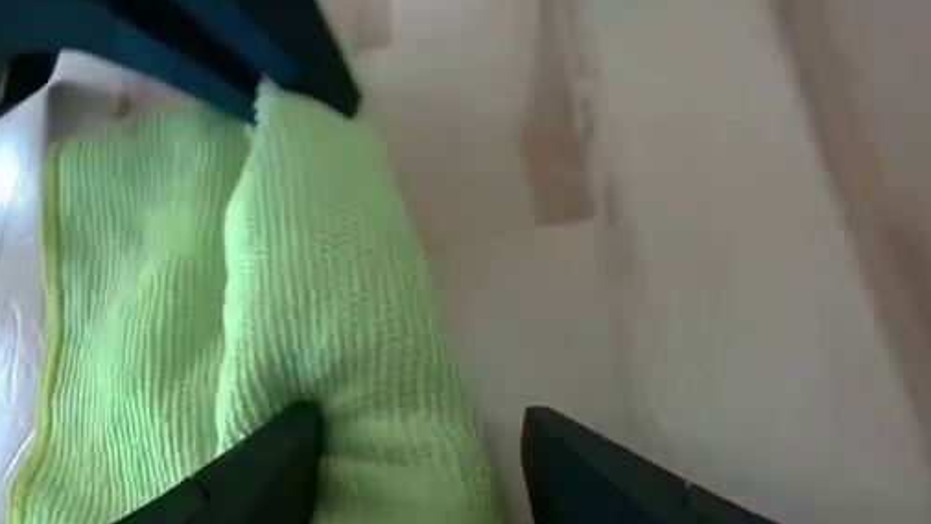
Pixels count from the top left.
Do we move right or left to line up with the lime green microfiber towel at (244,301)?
Confirmed: left.

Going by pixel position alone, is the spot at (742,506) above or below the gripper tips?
In the frame, the spot at (742,506) is below the gripper tips.

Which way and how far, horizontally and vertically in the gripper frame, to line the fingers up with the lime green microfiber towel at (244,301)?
Move the gripper 3.5 cm to the left and 2.2 cm up.

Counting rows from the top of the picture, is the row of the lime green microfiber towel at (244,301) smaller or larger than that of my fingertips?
The row number is smaller for the lime green microfiber towel at (244,301).

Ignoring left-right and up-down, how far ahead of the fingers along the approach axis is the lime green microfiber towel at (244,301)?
Around 1.1 cm to go.

